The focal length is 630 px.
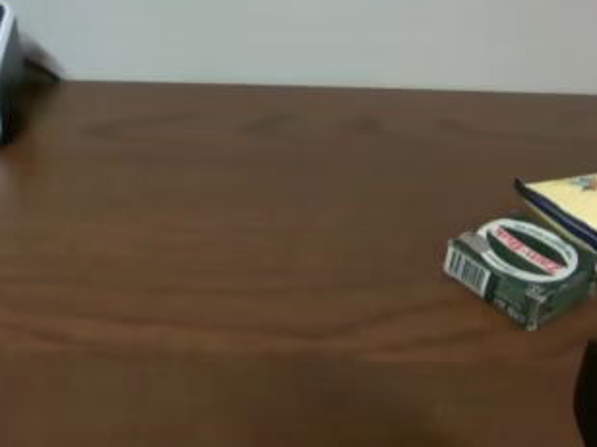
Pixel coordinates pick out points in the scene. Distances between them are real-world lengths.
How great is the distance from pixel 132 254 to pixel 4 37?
23.6cm

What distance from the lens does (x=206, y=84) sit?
1.986 feet

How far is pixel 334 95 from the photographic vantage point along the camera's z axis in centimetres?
59.4

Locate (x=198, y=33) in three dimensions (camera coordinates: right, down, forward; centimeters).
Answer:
(-9.4, -17.9, 57.4)

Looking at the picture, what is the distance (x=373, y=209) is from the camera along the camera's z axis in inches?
17.34

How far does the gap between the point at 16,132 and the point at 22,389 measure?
282 mm

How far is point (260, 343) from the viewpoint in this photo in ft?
1.086

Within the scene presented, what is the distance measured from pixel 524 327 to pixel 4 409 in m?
0.268

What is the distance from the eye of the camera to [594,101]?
24.15 inches

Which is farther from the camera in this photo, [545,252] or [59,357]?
[545,252]

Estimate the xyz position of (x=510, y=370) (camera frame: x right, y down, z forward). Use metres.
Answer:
(0.105, 0.073, 0.329)

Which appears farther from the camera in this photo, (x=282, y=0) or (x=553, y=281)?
(x=282, y=0)

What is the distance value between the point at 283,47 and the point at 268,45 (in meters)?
0.015

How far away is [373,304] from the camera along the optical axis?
361 mm

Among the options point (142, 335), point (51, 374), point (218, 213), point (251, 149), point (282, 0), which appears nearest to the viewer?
point (51, 374)

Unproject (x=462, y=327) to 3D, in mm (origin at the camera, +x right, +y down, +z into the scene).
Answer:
(87, 55, 351)

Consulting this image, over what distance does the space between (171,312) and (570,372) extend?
20.7 centimetres

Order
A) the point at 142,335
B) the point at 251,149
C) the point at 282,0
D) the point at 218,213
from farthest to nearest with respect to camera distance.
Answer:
the point at 282,0 > the point at 251,149 > the point at 218,213 > the point at 142,335

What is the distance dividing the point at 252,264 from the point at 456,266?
0.120 m

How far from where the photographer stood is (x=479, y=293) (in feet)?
1.225

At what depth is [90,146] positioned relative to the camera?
0.492m

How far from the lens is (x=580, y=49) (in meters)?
0.612

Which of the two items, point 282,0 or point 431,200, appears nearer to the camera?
point 431,200
